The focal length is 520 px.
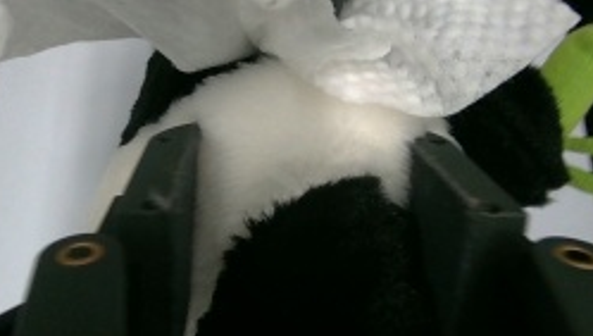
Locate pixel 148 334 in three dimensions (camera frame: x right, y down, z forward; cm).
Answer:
(-2.1, 2.3, 7.3)

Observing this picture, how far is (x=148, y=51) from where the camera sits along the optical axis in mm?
244

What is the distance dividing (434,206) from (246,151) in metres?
0.03

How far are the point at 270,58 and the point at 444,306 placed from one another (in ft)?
0.21

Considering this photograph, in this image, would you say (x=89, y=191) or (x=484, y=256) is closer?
(x=484, y=256)

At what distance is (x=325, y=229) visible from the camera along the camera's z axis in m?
0.09

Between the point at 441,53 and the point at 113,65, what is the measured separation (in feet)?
0.61

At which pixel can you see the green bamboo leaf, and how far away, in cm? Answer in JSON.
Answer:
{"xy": [579, 72], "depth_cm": 14.8}

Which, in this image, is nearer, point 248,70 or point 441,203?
point 441,203

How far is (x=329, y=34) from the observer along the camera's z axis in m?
0.10

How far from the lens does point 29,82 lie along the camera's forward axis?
0.790ft

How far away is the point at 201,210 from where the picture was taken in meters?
0.10

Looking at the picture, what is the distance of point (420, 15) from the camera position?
0.352 feet

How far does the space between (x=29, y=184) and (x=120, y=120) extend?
0.05 m

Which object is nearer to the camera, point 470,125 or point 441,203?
point 441,203

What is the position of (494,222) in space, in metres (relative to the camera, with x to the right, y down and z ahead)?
(0.027, 0.007, 0.073)

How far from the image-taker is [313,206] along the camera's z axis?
93mm

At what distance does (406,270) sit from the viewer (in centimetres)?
8.7
